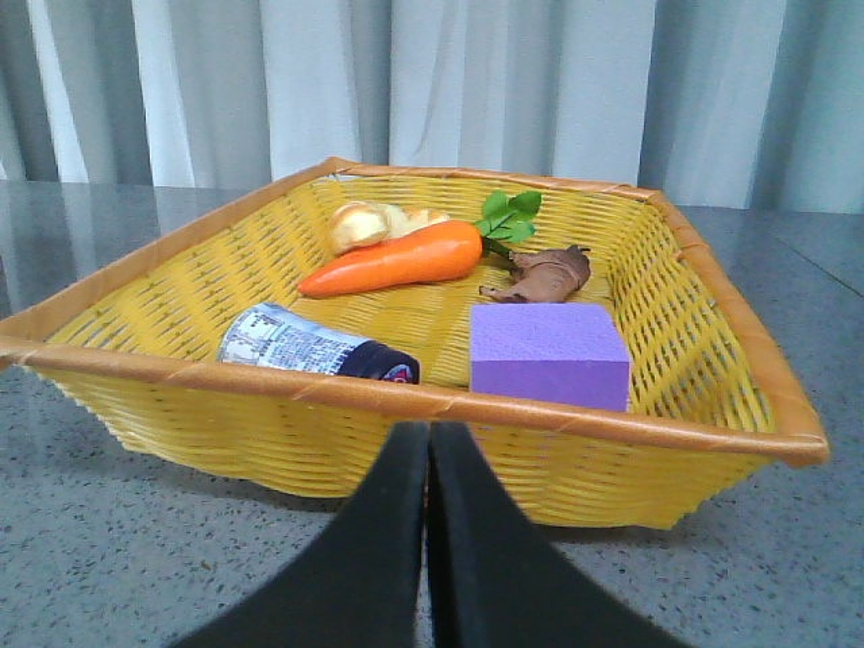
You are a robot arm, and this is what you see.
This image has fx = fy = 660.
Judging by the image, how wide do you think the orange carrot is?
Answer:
Roughly 32 millimetres.
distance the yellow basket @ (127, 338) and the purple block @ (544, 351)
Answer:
Roughly 182 millimetres.
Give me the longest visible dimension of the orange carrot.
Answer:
Roughly 118 millimetres.
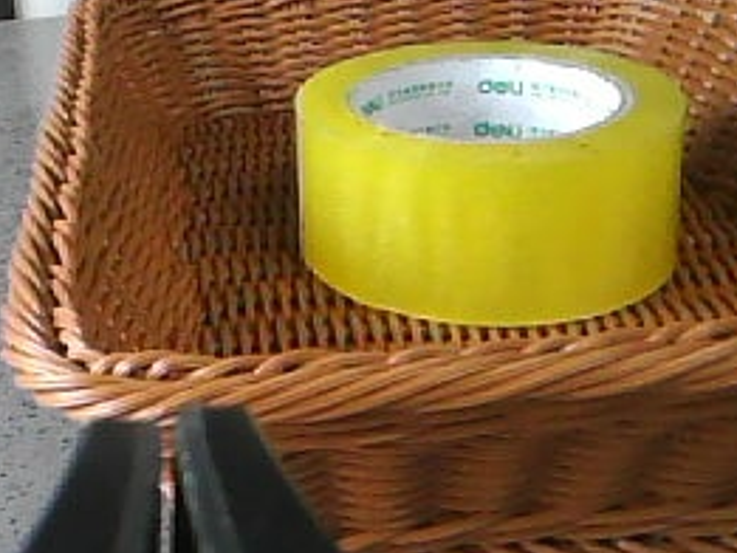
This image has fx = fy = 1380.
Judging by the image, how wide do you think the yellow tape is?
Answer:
Roughly 105 millimetres.
